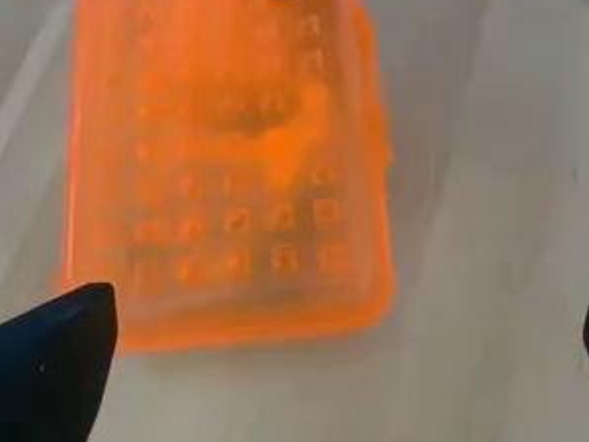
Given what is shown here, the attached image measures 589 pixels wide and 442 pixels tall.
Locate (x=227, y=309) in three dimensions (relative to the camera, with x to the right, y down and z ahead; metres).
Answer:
(-0.027, 0.035, 0.258)

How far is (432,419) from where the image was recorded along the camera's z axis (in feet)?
0.895

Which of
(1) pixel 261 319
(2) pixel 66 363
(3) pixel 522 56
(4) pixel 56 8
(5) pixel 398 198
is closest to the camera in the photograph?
(2) pixel 66 363

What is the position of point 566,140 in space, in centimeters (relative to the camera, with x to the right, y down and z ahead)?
(13.2, -3.9, 31.2)

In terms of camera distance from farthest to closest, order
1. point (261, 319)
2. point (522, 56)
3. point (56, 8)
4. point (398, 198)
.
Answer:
point (56, 8)
point (522, 56)
point (398, 198)
point (261, 319)

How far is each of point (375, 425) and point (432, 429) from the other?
0.95 inches

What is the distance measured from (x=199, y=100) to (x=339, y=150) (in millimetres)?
70

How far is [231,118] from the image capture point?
287 mm

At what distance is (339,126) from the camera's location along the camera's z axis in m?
0.276

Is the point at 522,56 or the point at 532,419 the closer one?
the point at 532,419

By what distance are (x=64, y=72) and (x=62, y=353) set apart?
293mm

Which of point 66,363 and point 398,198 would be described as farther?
point 398,198

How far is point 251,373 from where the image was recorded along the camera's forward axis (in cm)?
28.6

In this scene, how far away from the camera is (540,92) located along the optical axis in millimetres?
323

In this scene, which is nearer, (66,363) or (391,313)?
(66,363)

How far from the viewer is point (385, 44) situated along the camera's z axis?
340 millimetres

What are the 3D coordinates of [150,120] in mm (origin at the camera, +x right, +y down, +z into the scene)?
(-66, -46, 293)

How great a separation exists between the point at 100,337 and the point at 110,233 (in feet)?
0.591

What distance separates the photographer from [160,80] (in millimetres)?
300

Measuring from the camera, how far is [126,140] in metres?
0.291

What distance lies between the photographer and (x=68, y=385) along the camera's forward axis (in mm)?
91

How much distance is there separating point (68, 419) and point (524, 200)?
257mm

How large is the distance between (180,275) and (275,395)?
68 millimetres
